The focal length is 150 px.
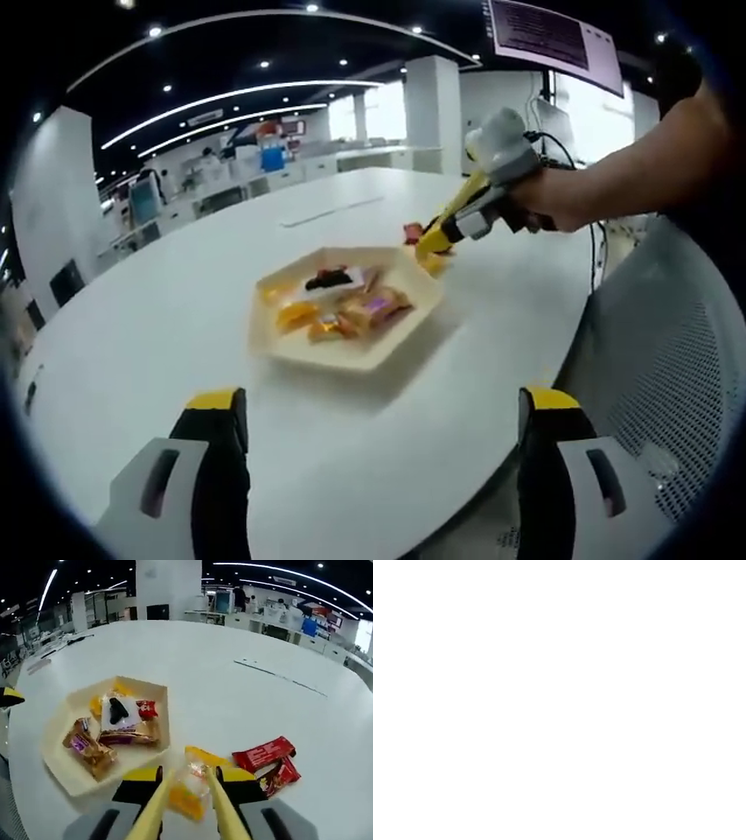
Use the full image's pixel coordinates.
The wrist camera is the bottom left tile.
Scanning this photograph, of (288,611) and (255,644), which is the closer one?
(255,644)

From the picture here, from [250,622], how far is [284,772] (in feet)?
7.69

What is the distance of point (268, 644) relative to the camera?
622mm

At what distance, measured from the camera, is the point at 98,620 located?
4.91 meters

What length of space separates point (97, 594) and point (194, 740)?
23.055ft

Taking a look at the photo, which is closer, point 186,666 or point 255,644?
point 186,666

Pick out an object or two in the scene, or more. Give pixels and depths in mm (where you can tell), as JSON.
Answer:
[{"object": "cream hexagonal tray", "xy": [55, 758]}, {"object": "white table", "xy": [251, 690], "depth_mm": 288}, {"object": "orange-yellow wrapped snack", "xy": [185, 795], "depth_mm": 121}]

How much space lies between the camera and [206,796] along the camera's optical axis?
0.401 ft

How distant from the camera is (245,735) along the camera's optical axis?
19.7 cm

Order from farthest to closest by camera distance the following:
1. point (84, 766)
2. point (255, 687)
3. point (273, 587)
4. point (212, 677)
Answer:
point (273, 587), point (212, 677), point (255, 687), point (84, 766)

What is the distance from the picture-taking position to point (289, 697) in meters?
0.27

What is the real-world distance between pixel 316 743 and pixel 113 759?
29.4 cm

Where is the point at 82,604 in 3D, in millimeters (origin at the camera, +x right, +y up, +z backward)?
(-4108, 3743, -4036)

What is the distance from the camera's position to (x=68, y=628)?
13.029 ft

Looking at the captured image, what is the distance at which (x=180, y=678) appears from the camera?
1.077 ft

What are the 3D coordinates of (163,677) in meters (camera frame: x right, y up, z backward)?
(-0.051, 0.050, -0.330)

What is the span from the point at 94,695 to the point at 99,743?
128 millimetres

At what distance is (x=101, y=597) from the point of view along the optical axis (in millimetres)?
4504
